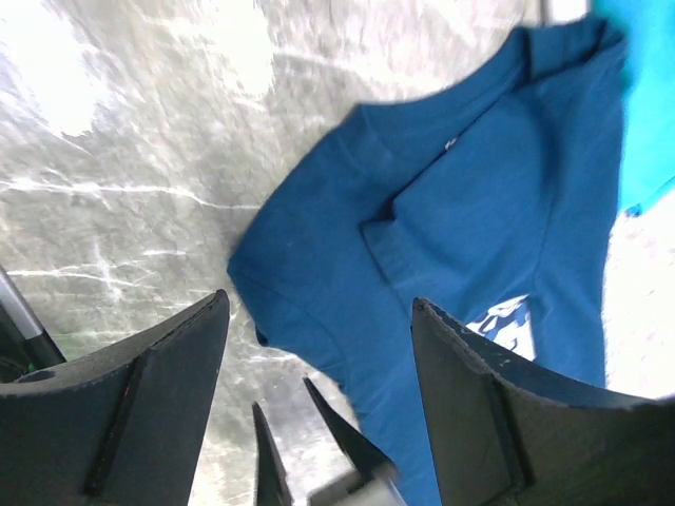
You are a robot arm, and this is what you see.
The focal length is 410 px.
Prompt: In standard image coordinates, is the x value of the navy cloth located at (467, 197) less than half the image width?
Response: No

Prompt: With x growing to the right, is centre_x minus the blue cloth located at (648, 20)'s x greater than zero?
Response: No

